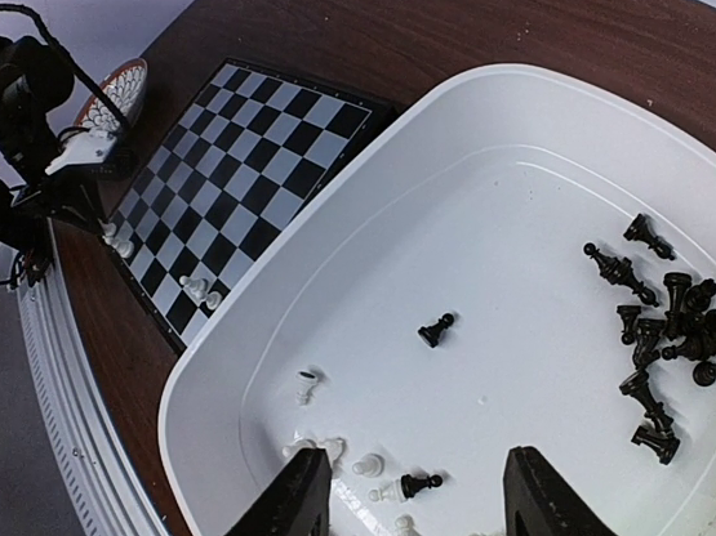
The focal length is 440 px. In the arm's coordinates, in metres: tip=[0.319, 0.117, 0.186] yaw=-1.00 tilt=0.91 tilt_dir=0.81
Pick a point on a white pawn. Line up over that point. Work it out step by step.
White pawn: pixel (370, 465)
Going straight down, the gripper lands at: (501, 449)
Offset right in the image: about -0.082 m
Offset up in the image: about -0.009 m
Image right, in the arm's axes = (cos(yaw), sin(yaw)) = (cos(-1.00), sin(-1.00)) = (0.540, -0.841)
Image up, in the arm's axes = (-sin(yaw), cos(yaw)) = (0.841, 0.540)
Move = offset right * image right + offset up * image up = -0.082 * (0.540, -0.841) + (-0.009) * (0.841, 0.540) = (-0.052, 0.064) m
New position = tip + move = (0.319, 0.117) + (-0.052, 0.064) = (0.267, 0.181) m
Distance to move = sqrt((-0.052)^2 + 0.064^2) = 0.082 m
Lined up already (within 0.02 m)? 0.082 >= 0.02, so no
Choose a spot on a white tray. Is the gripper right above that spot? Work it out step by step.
White tray: pixel (468, 211)
Going straight down, the gripper lands at: (501, 449)
Offset right in the image: about -0.010 m
Offset up in the image: about 0.162 m
Image right, in the arm's axes = (cos(yaw), sin(yaw)) = (cos(-1.00), sin(-1.00)) = (0.540, -0.841)
Image up, in the arm's axes = (-sin(yaw), cos(yaw)) = (0.841, 0.540)
Move = offset right * image right + offset up * image up = -0.010 * (0.540, -0.841) + 0.162 * (0.841, 0.540) = (0.131, 0.096) m
New position = tip + move = (0.319, 0.117) + (0.131, 0.096) = (0.450, 0.213) m
Distance to move = sqrt(0.131^2 + 0.096^2) = 0.162 m
Lined up (within 0.02 m)? 0.162 >= 0.02, so no
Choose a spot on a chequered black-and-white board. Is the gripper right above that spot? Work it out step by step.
Chequered black-and-white board: pixel (262, 138)
Going straight down, the gripper lands at: (501, 449)
Offset right in the image: about -0.197 m
Offset up in the image: about 0.271 m
Image right, in the arm's axes = (cos(yaw), sin(yaw)) = (cos(-1.00), sin(-1.00)) = (0.540, -0.841)
Image up, in the arm's axes = (-sin(yaw), cos(yaw)) = (0.841, 0.540)
Move = offset right * image right + offset up * image up = -0.197 * (0.540, -0.841) + 0.271 * (0.841, 0.540) = (0.122, 0.312) m
New position = tip + move = (0.319, 0.117) + (0.122, 0.312) = (0.441, 0.429) m
Distance to move = sqrt(0.122^2 + 0.312^2) = 0.335 m
Lined up (within 0.02 m)? 0.335 >= 0.02, so no
